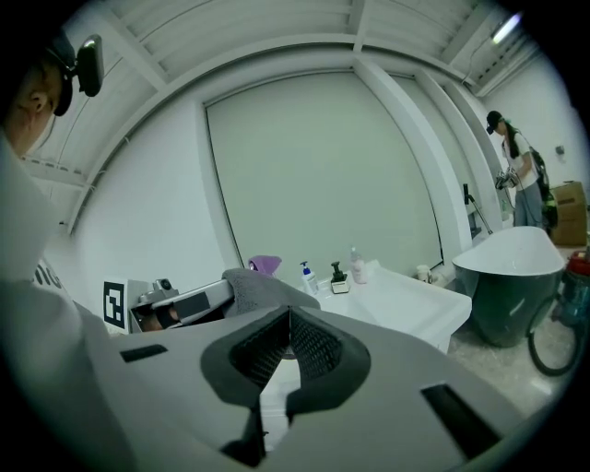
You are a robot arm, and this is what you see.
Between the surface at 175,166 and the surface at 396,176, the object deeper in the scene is the surface at 396,176.
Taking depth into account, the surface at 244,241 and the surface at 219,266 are 24.5 cm apart.
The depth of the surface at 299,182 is 86.6 cm.
